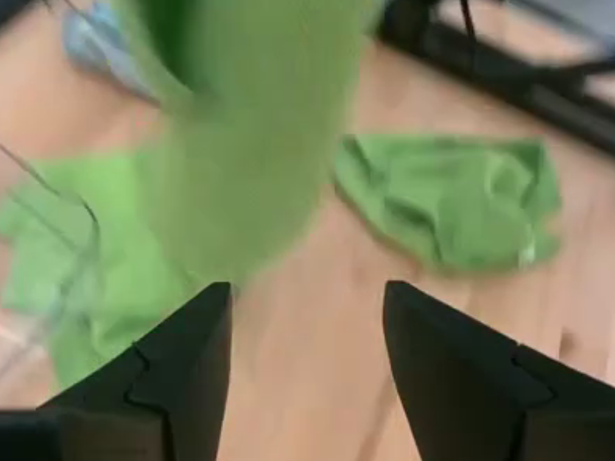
[INFO] the green cloth located at (455, 197) z distance from camera: 18.4 in
[INFO] the green cloth located at (455, 197) width across: 7.6 in
